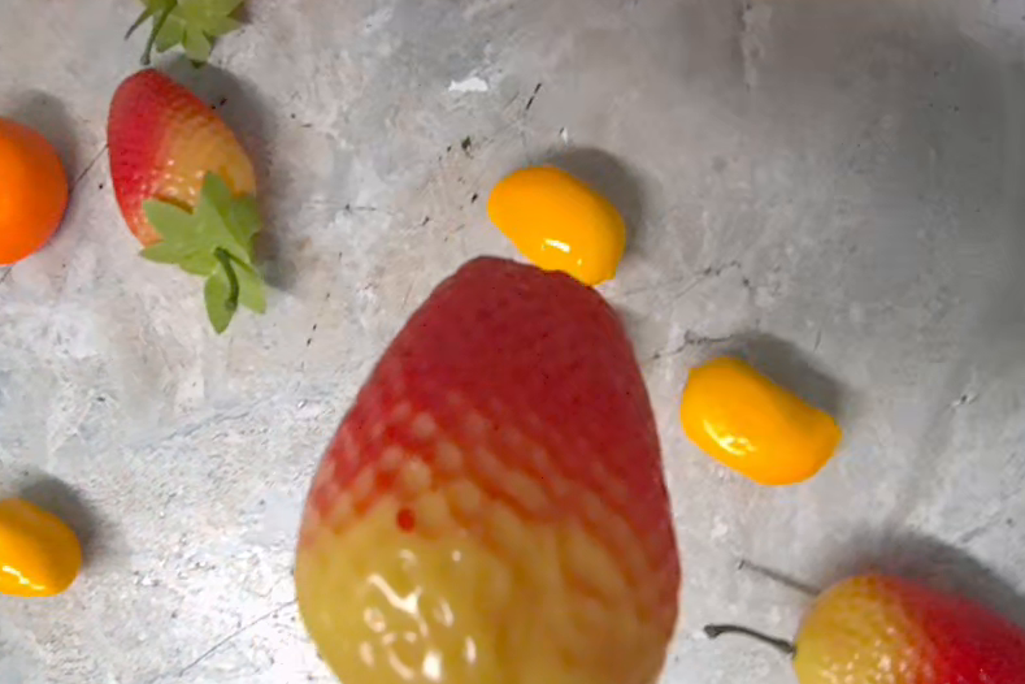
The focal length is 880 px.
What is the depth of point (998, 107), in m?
0.23
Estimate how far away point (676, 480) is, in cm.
23.9
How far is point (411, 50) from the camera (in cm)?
26.1
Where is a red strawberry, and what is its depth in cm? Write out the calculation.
Position in the image: (187, 184)
Edges: (131, 77), (245, 306)
Span in pixels = √((245 − 131)² + (306 − 77)²) = 256 px
Actual span ≈ 7.3 cm
Depth = focal length × actual span / span in pixels = 880 × 7.3 / 256 = 25.1 cm
